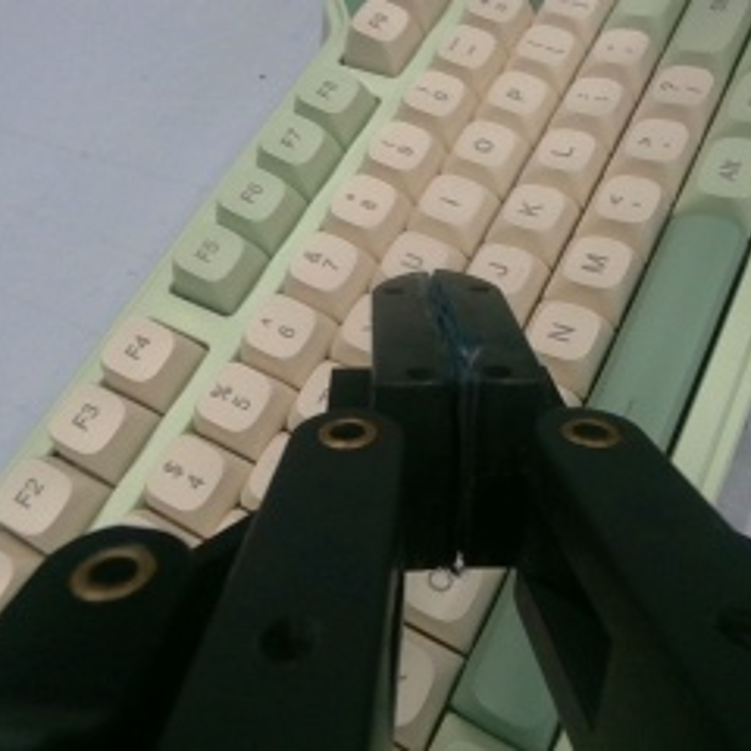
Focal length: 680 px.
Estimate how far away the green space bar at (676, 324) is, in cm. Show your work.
Actual size ≈ 1.7 cm
Edge pixels: (633, 306), (710, 339)
Apparent size = √((710 − 633)² + (339 − 306)²) = 84 px
Distance from the camera = focal length × actual size / apparent size = 680 × 1.7 / 84 = 13.8 cm
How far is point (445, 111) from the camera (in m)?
0.174
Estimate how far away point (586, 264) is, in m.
0.150
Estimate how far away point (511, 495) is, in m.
0.088
